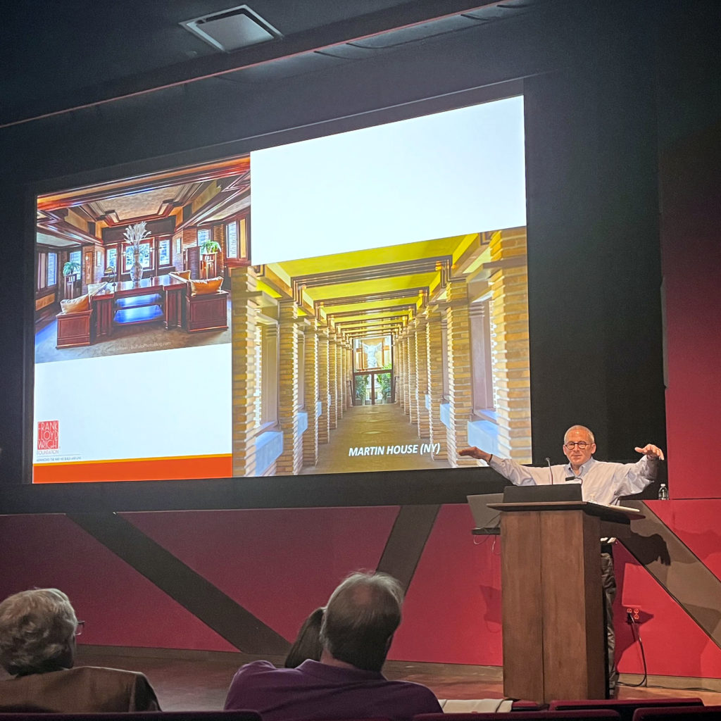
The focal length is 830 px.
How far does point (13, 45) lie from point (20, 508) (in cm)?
322

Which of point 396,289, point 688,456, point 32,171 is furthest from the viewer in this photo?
point 32,171

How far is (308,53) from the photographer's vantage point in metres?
5.38

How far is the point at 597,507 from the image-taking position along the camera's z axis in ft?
10.1

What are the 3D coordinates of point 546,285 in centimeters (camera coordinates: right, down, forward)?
(106, -43, 474)

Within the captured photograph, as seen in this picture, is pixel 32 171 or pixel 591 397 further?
pixel 32 171

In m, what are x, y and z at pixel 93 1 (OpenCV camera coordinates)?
(-1.59, -2.14, 4.98)

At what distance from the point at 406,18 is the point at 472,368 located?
7.00 ft

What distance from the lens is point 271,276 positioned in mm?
5402

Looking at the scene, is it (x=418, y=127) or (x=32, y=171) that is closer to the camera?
(x=418, y=127)

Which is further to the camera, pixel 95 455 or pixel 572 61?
pixel 95 455

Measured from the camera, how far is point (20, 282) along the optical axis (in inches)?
251

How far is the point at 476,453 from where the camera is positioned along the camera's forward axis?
389 cm

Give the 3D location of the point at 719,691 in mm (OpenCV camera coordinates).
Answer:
(1701, 1564, 3951)

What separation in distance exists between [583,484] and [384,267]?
1826 mm

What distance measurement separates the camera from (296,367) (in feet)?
17.4

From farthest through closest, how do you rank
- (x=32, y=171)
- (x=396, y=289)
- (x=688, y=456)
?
(x=32, y=171) > (x=396, y=289) > (x=688, y=456)

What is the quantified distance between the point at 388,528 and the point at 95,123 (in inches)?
151

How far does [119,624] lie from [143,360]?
1.77m

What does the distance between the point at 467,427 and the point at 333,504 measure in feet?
3.33

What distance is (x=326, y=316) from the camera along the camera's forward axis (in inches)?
208

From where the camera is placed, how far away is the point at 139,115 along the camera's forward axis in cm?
621

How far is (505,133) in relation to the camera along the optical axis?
4883 mm
